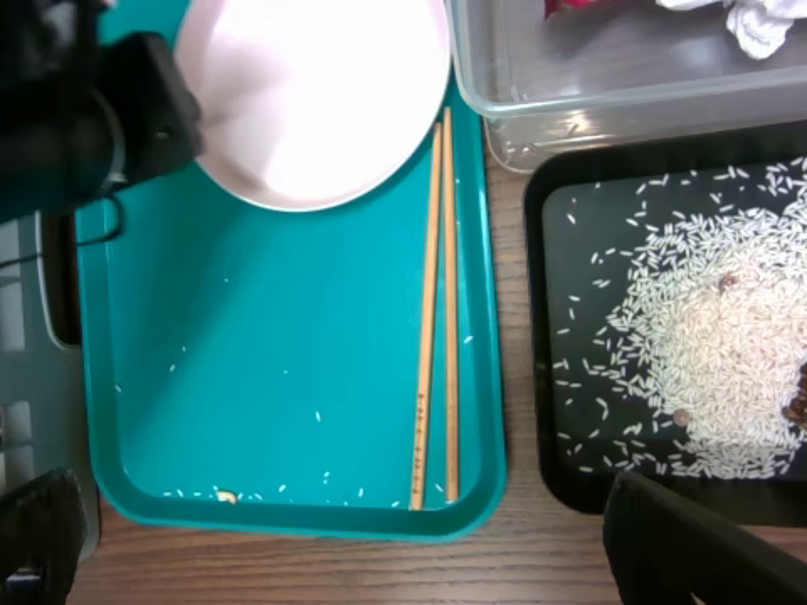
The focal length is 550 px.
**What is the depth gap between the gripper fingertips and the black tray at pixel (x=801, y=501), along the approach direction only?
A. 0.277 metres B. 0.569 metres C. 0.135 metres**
C

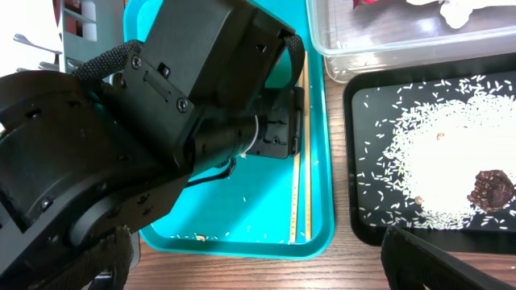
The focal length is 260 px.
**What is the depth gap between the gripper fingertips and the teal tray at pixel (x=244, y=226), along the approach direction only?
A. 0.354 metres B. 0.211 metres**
B

